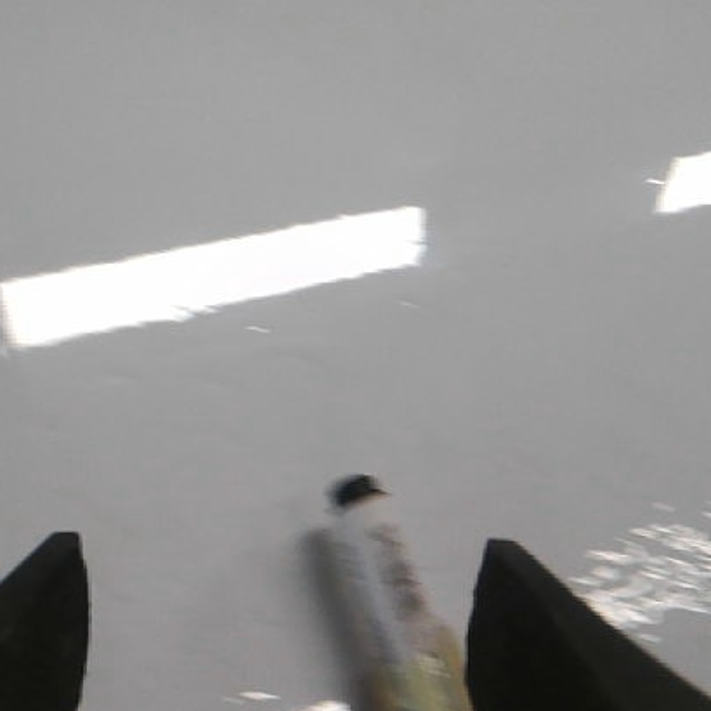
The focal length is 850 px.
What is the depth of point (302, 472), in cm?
24.7
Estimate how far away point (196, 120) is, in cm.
27.7
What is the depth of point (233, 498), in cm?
23.8
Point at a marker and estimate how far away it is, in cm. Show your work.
Location: (410, 652)
Edge pixels: (361, 659), (452, 632)
Apparent span = sqrt((452 - 361)**2 + (659 - 632)**2) = 95 px
True span ~ 2.6 cm
Distance = focal length * true span / apparent span = 850 * 2.6 / 95 = 23.3 cm
